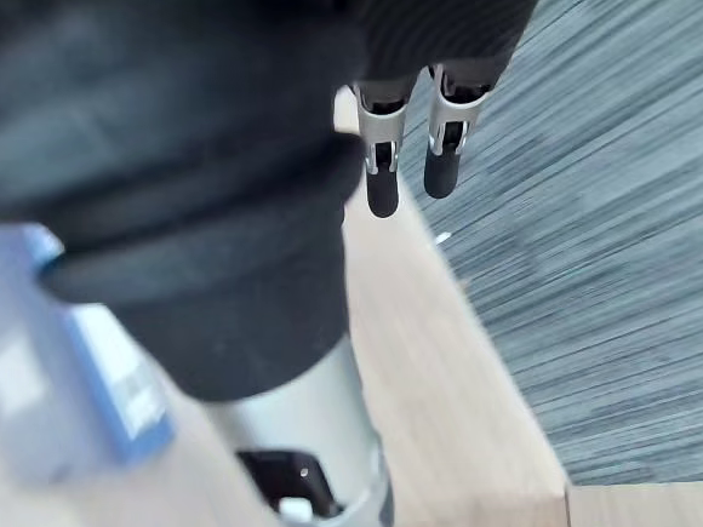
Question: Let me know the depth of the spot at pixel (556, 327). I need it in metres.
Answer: about 0.554 metres

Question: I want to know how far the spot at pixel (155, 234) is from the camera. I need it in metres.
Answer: about 0.046 metres

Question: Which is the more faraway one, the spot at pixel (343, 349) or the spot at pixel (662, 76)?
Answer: the spot at pixel (662, 76)

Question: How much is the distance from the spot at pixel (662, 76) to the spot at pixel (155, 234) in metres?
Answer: about 0.623 metres

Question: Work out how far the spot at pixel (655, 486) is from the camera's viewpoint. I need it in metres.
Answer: about 0.528 metres

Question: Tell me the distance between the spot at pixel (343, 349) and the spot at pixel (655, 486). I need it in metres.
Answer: about 0.722 metres

